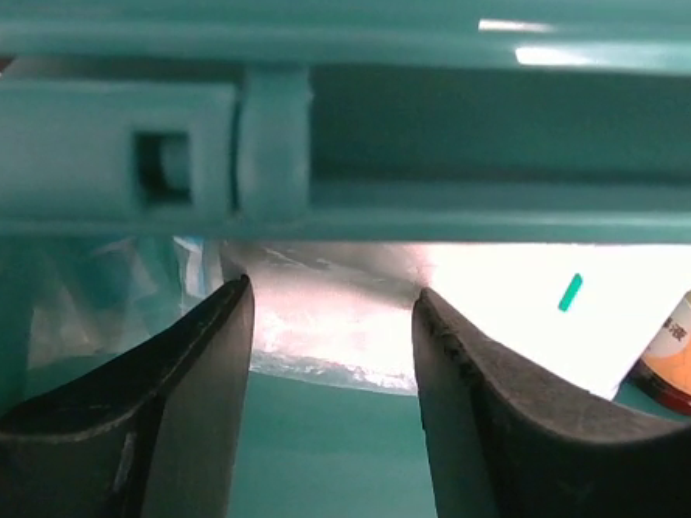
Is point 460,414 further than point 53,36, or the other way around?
point 460,414

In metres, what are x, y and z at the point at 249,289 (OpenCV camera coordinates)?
(-0.024, 0.007, 0.150)

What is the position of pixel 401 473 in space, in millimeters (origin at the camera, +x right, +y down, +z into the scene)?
(17, 66, 192)

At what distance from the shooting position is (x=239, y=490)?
0.588 feet

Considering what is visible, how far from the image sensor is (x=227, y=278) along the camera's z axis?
0.546 ft

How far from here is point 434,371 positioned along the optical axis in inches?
4.70

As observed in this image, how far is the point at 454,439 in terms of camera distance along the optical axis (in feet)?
0.32

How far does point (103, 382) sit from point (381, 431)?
0.13 metres

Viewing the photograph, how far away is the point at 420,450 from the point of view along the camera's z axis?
0.20 metres

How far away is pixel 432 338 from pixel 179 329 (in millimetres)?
48

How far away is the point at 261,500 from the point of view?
7.07 inches

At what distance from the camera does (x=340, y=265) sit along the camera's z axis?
161 mm

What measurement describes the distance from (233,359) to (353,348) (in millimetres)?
57

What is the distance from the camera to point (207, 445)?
0.11 metres

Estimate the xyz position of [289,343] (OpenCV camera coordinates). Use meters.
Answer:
(-0.016, 0.024, 0.179)

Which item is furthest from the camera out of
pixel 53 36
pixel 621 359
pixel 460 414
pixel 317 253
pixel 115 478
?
pixel 621 359

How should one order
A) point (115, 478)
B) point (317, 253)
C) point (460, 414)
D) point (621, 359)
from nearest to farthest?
point (115, 478), point (460, 414), point (317, 253), point (621, 359)

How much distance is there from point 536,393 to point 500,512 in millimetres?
18

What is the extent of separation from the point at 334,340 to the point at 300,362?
0.01m

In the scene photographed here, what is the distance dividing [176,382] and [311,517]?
0.359 ft

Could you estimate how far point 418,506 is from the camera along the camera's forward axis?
0.19 metres

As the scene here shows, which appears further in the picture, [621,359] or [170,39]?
[621,359]
